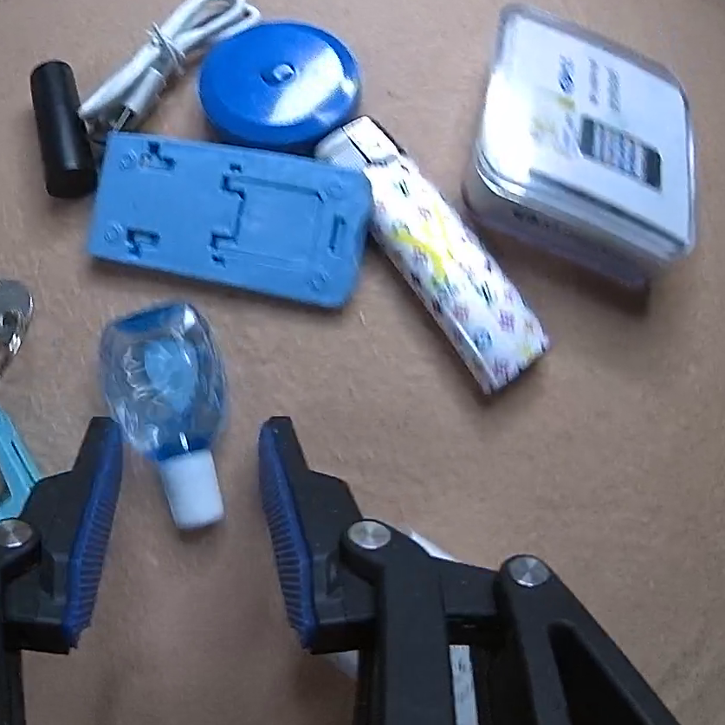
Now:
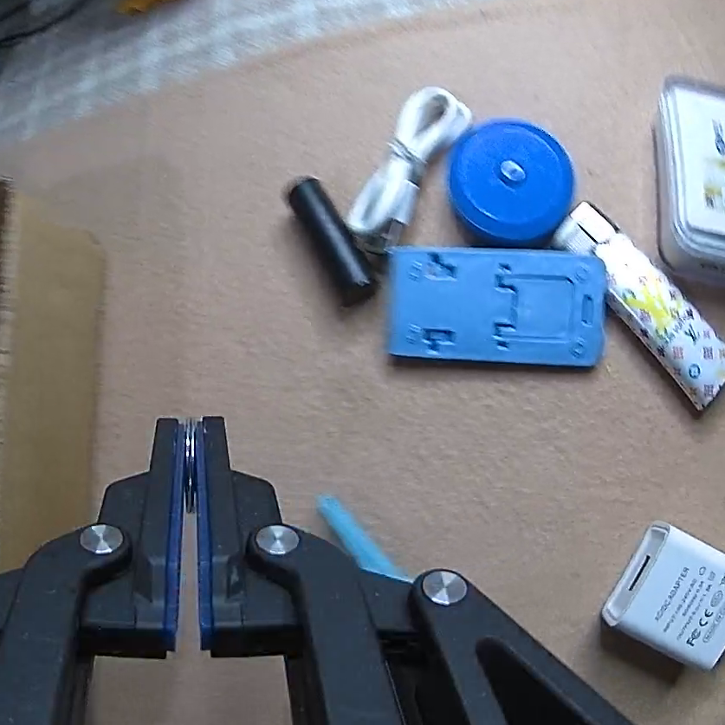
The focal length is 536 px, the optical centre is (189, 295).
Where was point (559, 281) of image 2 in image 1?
[302, 194]
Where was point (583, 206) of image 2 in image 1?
[362, 121]
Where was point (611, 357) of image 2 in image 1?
[370, 303]
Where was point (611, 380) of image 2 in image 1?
[364, 332]
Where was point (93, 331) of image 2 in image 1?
out of view
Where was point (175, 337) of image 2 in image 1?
out of view
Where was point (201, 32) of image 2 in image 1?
out of view
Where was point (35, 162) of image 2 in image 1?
out of view
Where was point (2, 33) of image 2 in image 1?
out of view
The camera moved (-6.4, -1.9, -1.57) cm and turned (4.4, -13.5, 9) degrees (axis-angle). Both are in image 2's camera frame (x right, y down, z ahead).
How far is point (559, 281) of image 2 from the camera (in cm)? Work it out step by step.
Same point in image 1: (302, 194)
Lens distortion: too large to triangulate
Depth: about 14.6 cm
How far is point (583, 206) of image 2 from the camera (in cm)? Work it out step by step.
Same point in image 1: (362, 121)
Lens distortion: too large to triangulate
Depth: about 15.1 cm
